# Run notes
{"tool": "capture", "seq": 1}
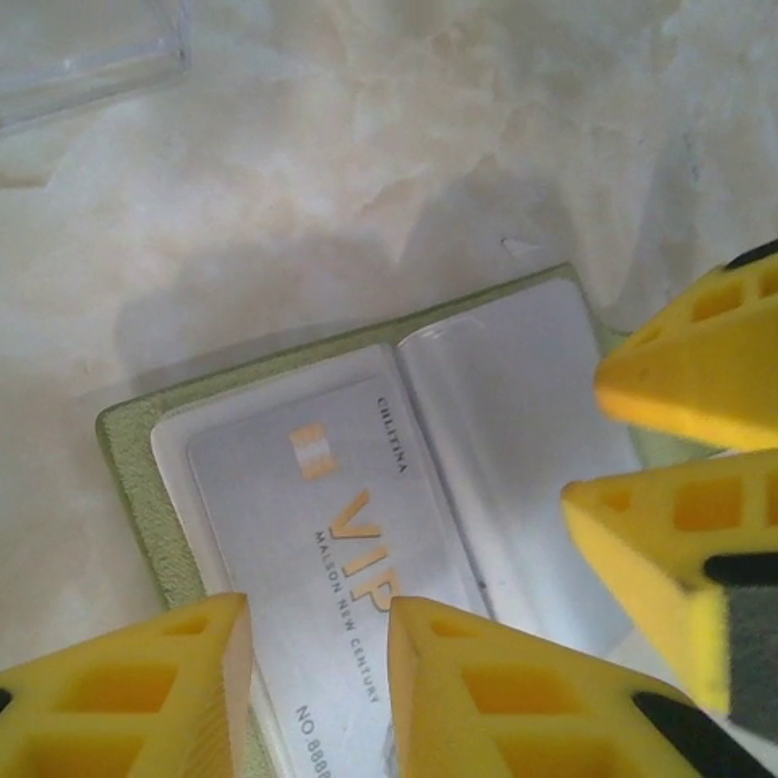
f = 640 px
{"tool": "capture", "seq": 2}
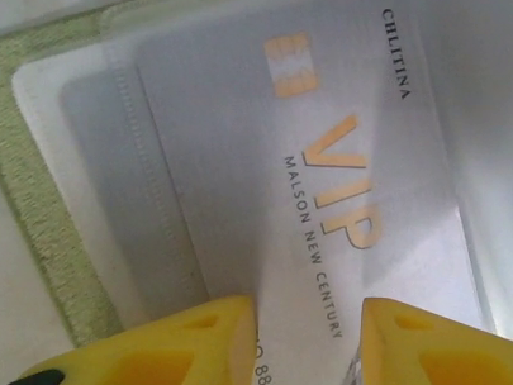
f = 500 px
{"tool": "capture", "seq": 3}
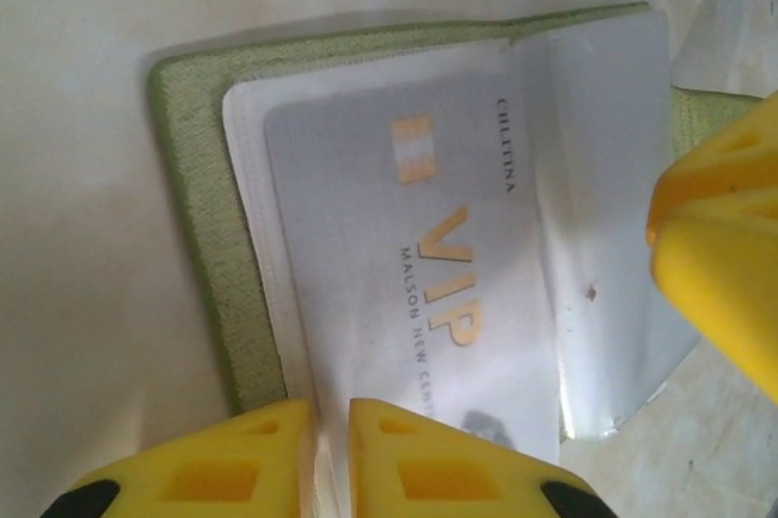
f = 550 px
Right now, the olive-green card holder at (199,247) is 3.8 centimeters from the gripper tips.
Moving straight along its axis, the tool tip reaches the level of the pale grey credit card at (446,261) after 2.2 centimeters.
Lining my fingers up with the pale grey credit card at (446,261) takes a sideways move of 2.2 centimeters to the right.
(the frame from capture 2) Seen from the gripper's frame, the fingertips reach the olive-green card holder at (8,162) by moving 5.1 centimeters to the left, 3.1 centimeters up and 0.5 centimeters forward.
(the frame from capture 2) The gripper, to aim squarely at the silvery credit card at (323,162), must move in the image up.
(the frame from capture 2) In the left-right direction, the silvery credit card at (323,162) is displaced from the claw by 0.3 centimeters to the right.
